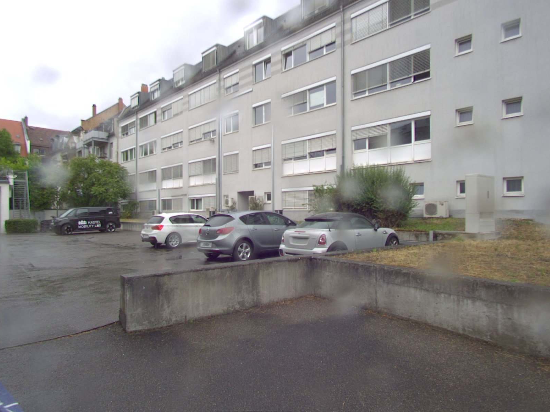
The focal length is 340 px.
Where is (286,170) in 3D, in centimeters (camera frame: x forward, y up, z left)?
(2265, 230, -73)

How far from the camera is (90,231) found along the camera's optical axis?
24.1 metres

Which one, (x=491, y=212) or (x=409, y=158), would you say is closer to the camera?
(x=491, y=212)

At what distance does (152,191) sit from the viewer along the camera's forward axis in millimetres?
35591

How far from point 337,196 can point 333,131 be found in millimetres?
6629

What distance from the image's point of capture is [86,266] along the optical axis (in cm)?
941

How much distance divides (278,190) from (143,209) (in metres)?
20.8

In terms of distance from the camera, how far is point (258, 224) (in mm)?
10339

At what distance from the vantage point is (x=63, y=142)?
5224 cm

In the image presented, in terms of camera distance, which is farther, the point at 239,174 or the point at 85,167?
the point at 85,167

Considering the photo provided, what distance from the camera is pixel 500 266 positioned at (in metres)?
4.82

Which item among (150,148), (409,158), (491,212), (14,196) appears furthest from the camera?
(150,148)

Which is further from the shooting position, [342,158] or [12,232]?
[12,232]

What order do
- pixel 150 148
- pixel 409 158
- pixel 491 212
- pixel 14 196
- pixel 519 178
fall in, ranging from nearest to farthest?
pixel 491 212
pixel 519 178
pixel 409 158
pixel 14 196
pixel 150 148

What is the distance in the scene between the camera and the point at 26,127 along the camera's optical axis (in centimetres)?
6548

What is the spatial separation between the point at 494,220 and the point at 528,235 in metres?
0.86

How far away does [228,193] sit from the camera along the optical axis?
2670cm

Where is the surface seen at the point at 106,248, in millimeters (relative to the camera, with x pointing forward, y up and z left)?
(13916, -1734, 7016)

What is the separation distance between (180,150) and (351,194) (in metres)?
22.4

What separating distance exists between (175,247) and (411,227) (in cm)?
909

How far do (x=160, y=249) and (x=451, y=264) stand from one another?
11116mm

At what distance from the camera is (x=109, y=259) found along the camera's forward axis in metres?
10.9

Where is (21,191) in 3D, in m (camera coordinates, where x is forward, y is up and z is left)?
(34.80, 1.46, 26.83)
